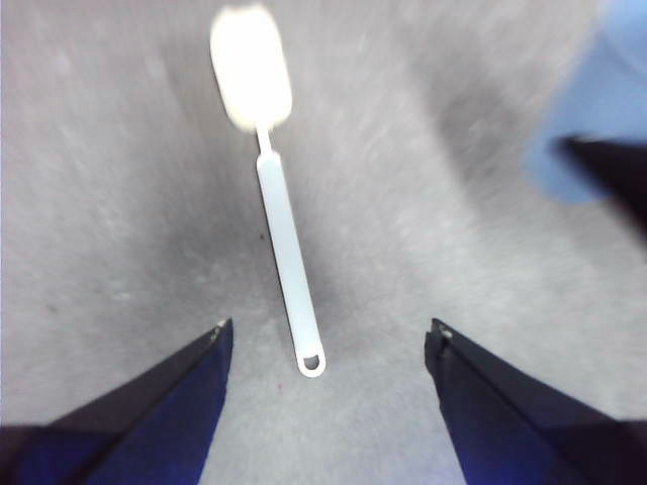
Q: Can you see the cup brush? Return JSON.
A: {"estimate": true}
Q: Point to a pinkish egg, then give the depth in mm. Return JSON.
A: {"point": null, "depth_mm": null}
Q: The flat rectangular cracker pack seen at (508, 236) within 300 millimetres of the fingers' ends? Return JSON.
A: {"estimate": null}
